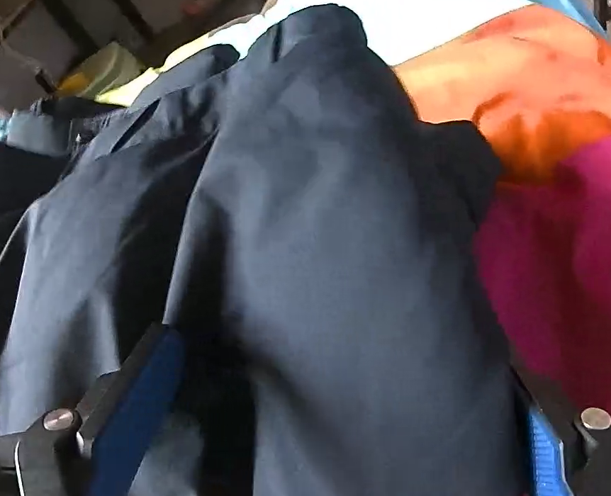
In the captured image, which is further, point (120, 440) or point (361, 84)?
point (361, 84)

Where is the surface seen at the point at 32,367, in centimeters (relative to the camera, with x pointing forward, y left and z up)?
(12.8, 9.6, -4.3)

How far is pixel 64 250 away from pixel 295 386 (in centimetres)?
10.4

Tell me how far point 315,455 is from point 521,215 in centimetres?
16.3

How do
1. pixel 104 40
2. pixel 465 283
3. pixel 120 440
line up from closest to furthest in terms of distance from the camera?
1. pixel 120 440
2. pixel 465 283
3. pixel 104 40

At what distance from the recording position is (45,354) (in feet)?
0.414

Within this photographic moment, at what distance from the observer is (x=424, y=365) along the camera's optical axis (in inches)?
3.65

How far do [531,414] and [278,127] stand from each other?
111 millimetres

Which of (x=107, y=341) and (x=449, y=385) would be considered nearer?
(x=449, y=385)

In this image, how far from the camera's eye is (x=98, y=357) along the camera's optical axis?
122 mm

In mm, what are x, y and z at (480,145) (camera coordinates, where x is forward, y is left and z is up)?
(196, -85, 49)

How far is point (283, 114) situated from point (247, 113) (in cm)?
1.5

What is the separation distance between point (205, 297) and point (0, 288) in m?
0.115

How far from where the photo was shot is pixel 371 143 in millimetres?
122

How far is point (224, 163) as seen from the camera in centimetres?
13.6

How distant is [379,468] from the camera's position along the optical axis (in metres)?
0.088

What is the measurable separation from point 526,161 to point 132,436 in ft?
0.732

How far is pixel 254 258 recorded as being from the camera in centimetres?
12.0

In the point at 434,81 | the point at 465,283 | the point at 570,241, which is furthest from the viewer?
the point at 434,81

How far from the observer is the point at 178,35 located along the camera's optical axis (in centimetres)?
160.2

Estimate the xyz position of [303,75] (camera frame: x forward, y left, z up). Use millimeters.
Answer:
(147, 1, 61)

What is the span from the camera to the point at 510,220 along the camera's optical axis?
201mm
